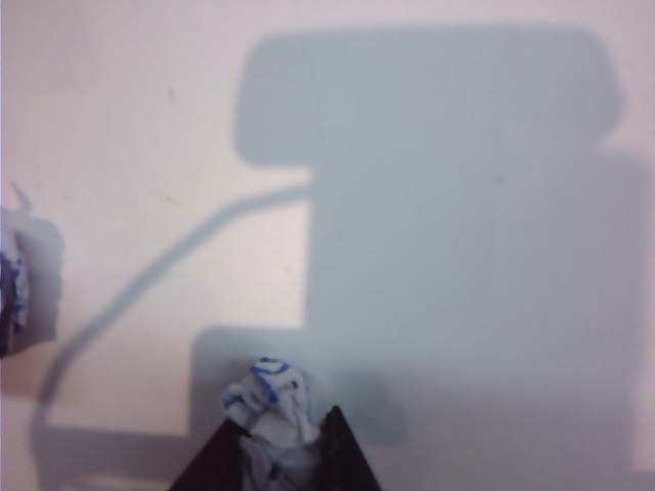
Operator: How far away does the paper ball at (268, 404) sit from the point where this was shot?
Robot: 9.5cm.
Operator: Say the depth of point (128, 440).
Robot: 12.1cm.
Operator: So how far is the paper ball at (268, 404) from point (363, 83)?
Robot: 7.2cm.
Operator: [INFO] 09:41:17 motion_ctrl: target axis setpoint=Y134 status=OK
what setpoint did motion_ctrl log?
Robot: The logged setpoint is Y134.
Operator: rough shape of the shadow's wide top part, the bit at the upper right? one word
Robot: Rectangular
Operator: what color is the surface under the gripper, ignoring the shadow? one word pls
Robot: White
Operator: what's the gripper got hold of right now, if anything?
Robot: It's holding a crumpled white thing with blue markings, which looks like a wad of paper or a wrapper.
